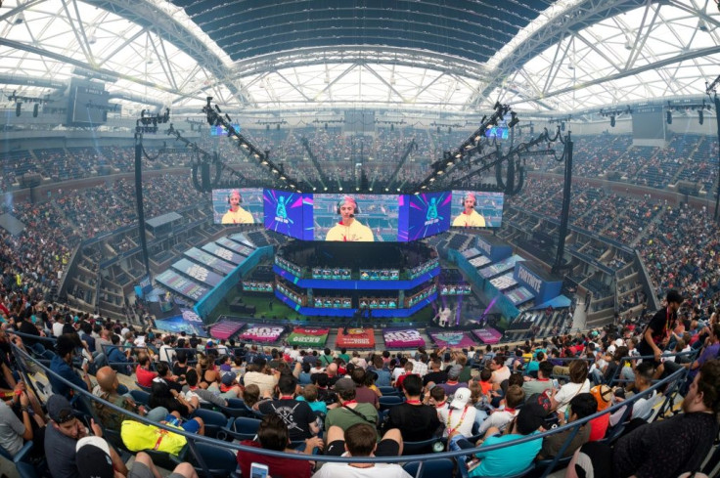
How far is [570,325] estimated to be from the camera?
920 inches

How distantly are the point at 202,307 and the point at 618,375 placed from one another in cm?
2367

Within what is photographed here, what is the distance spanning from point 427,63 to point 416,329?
28.7 metres

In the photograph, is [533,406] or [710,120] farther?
[710,120]

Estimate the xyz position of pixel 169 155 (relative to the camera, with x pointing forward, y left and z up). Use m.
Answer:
(48.91, 23.02, 10.06)

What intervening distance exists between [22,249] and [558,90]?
41661mm

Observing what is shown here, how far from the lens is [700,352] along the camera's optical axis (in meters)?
5.39

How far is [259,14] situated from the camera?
98.3ft

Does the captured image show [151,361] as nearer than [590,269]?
Yes

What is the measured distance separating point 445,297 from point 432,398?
999 inches

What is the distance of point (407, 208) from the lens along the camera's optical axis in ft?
86.0

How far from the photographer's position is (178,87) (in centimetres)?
3775

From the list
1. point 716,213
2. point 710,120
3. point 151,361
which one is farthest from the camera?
point 710,120

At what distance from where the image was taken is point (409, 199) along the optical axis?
2616 cm

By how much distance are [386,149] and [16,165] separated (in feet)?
132

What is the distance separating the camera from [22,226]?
24.7 m

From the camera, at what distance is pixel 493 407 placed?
21.0 ft

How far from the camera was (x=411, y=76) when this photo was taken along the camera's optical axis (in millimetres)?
48094

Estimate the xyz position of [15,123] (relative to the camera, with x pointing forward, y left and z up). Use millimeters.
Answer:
(30203, 25769, 8626)

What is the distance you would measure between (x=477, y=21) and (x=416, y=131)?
30970mm

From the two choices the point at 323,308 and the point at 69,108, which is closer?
the point at 323,308

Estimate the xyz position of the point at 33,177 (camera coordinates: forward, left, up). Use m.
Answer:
(28.80, 23.24, 4.39)

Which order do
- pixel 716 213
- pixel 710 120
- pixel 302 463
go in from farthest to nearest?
pixel 710 120
pixel 716 213
pixel 302 463
